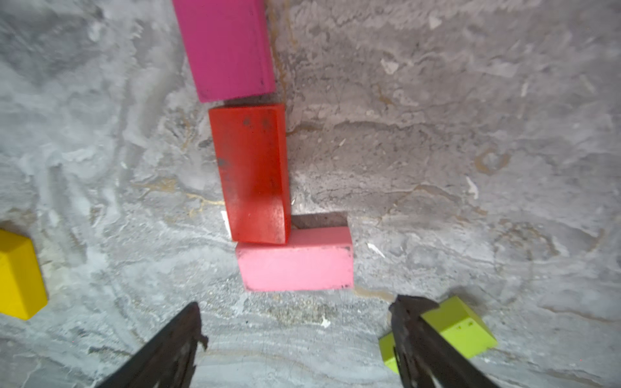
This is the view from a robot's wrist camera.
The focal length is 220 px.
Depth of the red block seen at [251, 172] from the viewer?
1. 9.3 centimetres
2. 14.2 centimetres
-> 1
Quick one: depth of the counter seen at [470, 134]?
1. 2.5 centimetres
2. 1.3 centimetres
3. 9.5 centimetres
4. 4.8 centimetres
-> 3
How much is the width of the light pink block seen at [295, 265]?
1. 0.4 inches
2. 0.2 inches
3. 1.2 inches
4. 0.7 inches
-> 3
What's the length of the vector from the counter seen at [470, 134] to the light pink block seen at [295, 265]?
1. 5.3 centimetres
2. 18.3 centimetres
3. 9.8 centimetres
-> 3
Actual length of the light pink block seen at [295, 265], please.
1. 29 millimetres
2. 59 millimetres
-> 2
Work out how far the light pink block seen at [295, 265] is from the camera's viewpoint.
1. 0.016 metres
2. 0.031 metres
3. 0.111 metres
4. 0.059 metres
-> 3
